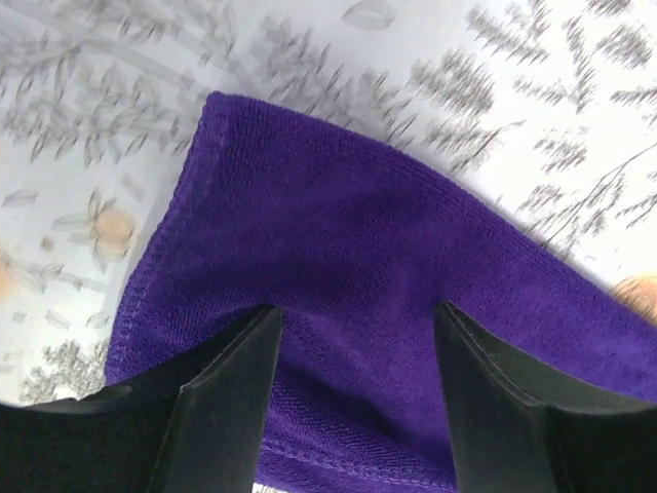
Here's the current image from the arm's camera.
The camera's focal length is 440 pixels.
**By how much, and which way, is the purple cloth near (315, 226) off to the side of the gripper? Report lengths in millimeters.**
left by 12mm

**What's the remaining forward stroke to the purple cloth? Report lengths in millimeters.**
around 12mm

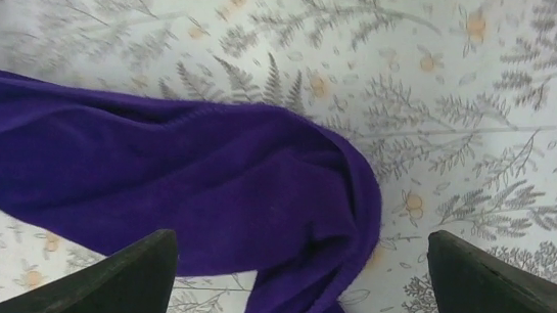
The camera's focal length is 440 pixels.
**By how much, and which way, is the purple cloth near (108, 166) off to the side of the gripper? Report lengths in millimeters.**
left by 146mm

**What's the remaining forward stroke to the purple cloth? Report lengths in millimeters.**
around 140mm

